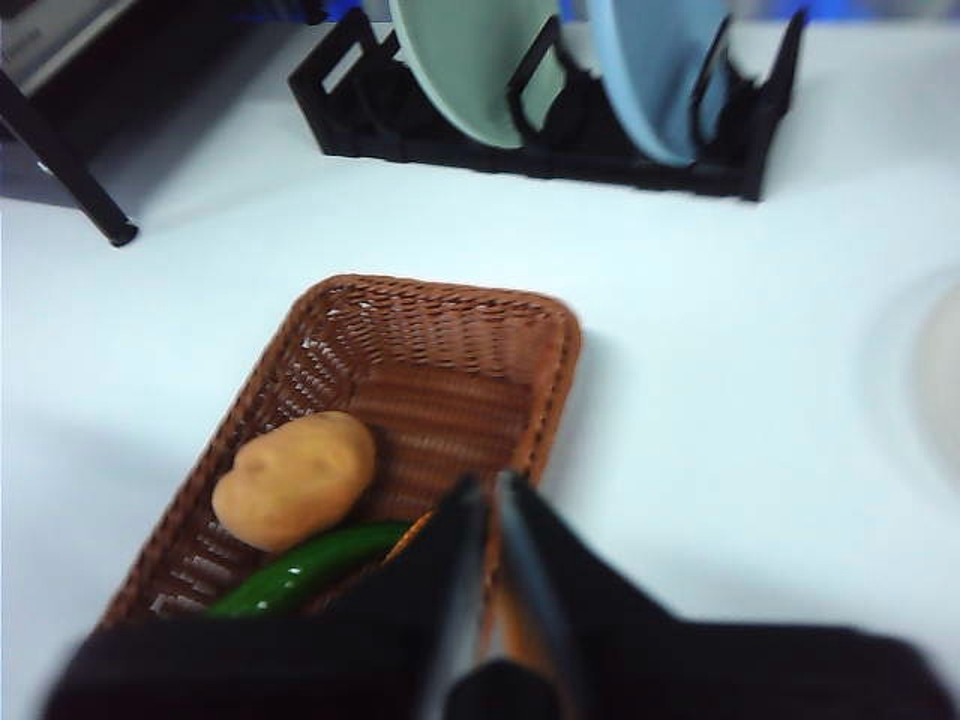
With x increasing rightward, is the step dx from the image centre to the dark green cucumber positive?
No
Is the horizontal gap from the tan potato to the right edge bigger than half the image width?
Yes
